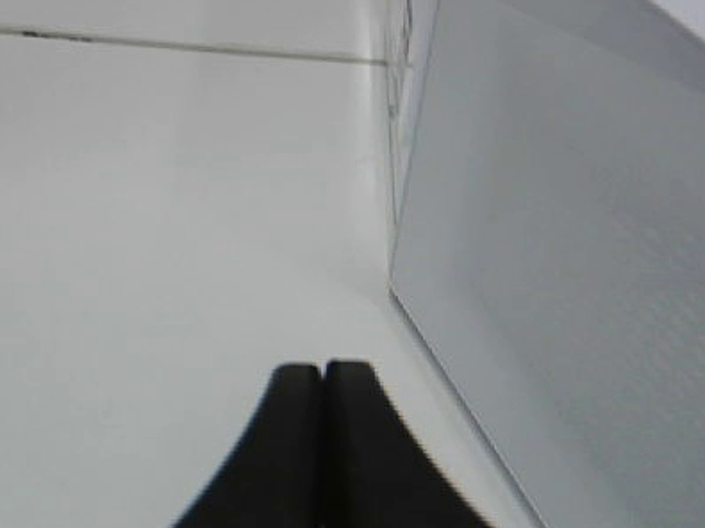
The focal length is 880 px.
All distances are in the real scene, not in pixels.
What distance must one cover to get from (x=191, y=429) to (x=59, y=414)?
2.56 inches

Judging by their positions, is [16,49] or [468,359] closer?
[468,359]

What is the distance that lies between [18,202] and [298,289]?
0.601 feet

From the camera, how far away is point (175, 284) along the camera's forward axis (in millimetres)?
493

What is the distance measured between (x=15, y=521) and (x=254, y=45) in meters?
0.386

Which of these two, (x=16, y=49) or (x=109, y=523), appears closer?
(x=109, y=523)

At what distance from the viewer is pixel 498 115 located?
351mm

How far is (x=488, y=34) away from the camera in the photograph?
1.123 feet

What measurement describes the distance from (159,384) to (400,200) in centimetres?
15.5

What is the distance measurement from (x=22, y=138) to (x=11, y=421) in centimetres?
21.8

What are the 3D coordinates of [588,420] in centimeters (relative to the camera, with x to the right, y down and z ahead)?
(9.1, 6.0, 35.3)

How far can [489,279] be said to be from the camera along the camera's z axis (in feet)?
1.280

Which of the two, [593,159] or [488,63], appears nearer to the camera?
[593,159]

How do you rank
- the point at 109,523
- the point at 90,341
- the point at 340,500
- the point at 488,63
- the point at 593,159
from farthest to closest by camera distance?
the point at 90,341 → the point at 109,523 → the point at 488,63 → the point at 593,159 → the point at 340,500

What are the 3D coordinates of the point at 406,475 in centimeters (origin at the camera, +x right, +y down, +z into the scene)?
(0.5, 2.1, 9.0)

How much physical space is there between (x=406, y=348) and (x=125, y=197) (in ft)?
0.654

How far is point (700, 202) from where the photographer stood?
0.267 m

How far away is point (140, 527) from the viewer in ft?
1.306

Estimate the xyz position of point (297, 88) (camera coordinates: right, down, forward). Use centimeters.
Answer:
(-4.0, -12.6, 62.2)

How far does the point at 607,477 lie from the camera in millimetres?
351

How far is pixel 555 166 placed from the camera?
326 mm

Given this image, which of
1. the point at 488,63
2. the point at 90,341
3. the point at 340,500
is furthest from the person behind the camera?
the point at 90,341

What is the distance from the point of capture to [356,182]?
0.558m
